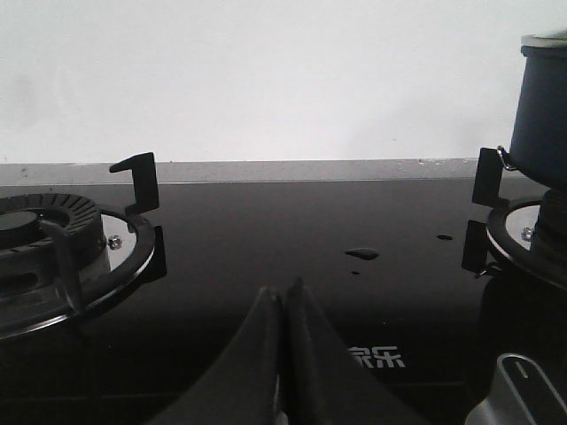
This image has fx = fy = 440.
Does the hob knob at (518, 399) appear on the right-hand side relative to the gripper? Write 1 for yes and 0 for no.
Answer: 1
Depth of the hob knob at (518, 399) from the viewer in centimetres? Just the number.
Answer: 16.9
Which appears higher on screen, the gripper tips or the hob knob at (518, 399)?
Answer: the gripper tips
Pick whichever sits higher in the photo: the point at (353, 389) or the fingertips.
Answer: the fingertips
